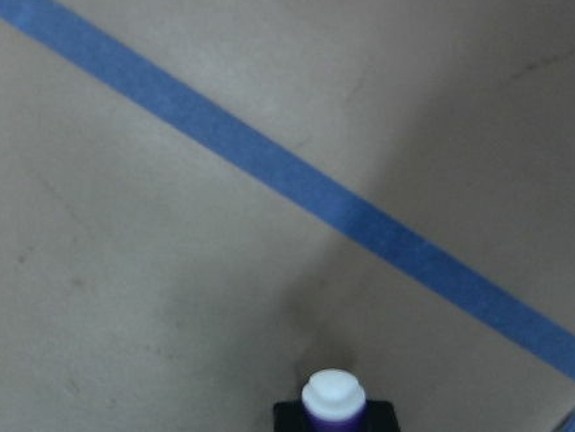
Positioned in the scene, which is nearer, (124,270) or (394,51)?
(394,51)

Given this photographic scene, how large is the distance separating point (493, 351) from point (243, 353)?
0.213ft

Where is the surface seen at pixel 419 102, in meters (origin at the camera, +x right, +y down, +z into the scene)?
(0.030, -0.026, 0.136)

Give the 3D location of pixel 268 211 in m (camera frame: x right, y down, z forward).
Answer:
(-0.005, -0.001, 0.146)

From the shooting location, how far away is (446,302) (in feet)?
0.497

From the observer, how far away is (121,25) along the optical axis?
134 mm

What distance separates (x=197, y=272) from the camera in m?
0.153

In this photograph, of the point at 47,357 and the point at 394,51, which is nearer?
the point at 394,51

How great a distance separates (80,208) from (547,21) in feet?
0.378

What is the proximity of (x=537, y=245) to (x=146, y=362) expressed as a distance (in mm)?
105

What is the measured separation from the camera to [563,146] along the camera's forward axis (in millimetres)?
137

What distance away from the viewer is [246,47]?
0.134m

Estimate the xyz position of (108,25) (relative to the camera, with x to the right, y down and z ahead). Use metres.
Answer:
(-0.040, -0.042, 0.134)

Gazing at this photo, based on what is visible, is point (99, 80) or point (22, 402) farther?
point (22, 402)

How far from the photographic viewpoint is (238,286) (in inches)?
6.05

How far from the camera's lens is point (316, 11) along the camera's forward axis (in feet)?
0.428

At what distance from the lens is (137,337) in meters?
0.160

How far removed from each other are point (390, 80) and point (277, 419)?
8.3 centimetres

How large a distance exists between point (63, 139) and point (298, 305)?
70mm

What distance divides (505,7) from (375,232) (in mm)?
57

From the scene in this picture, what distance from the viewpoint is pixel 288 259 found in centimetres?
15.0
